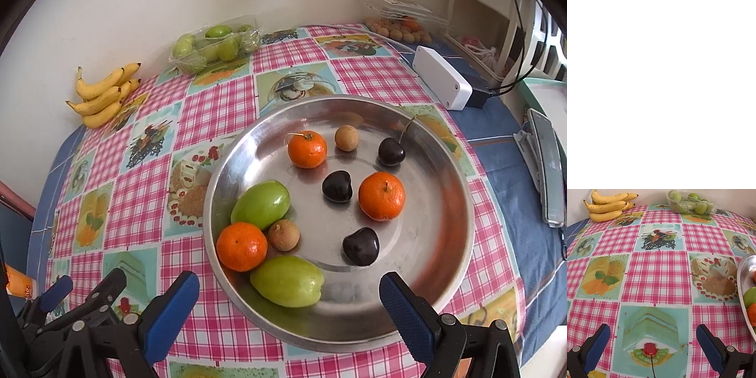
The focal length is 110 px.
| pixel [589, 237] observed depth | 32 centimeters |
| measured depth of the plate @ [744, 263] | 19 centimeters |
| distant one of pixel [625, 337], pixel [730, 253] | pixel [730, 253] |
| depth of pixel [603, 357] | 14 centimeters |
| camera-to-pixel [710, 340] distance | 8 centimeters |
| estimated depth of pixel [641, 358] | 14 centimeters |
